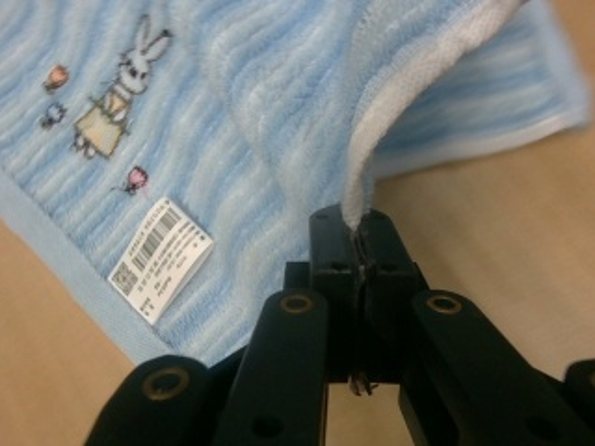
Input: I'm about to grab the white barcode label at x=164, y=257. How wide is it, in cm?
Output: approx. 3.9 cm
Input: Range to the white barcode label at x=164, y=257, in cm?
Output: approx. 15.9 cm
